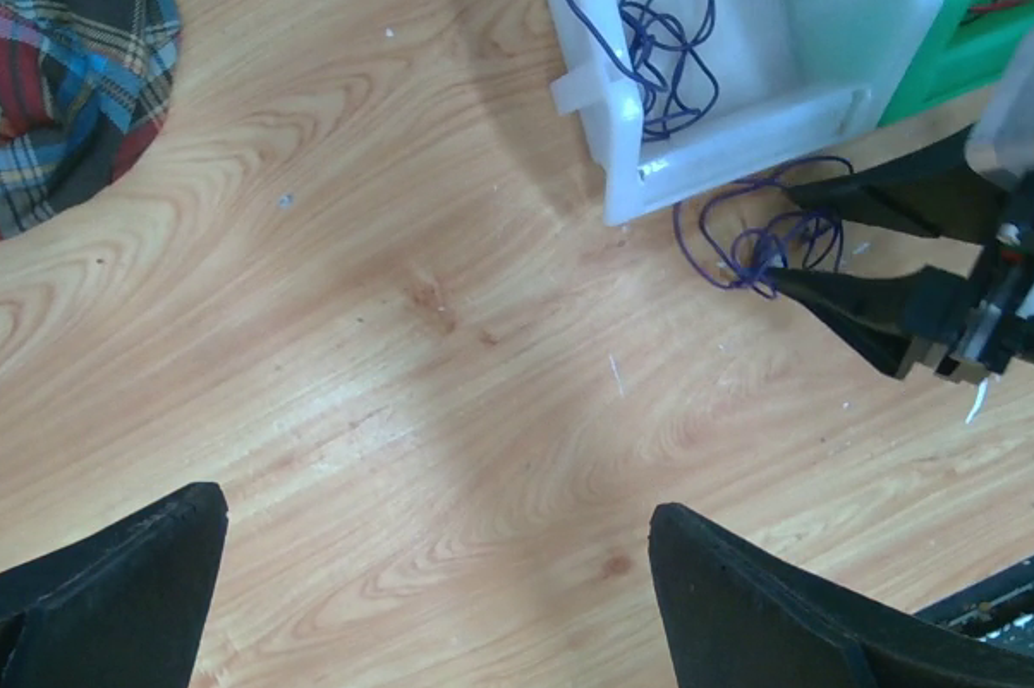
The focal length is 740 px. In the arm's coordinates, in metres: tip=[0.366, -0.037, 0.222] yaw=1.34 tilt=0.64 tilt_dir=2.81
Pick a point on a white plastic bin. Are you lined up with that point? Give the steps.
White plastic bin: pixel (806, 52)
Going straight down, the gripper lands at: (407, 348)
Gap right in the picture ≈ 0.171 m
Gap up in the picture ≈ 0.134 m
Picture right, in the arm's axes = (cos(yaw), sin(yaw)) = (cos(1.34), sin(1.34)) = (0.229, 0.973)
Picture up, in the arm's axes = (-sin(yaw), cos(yaw)) = (-0.973, 0.229)
Move = gap right * picture right + gap up * picture up = 0.171 * (0.229, 0.973) + 0.134 * (-0.973, 0.229) = (-0.091, 0.197) m
New position = tip + move = (0.366, -0.037) + (-0.091, 0.197) = (0.275, 0.160) m
Length of the move = sqrt((-0.091)^2 + 0.197^2) = 0.217 m
Lined up (within 0.02 m)? 0.217 >= 0.02, so no
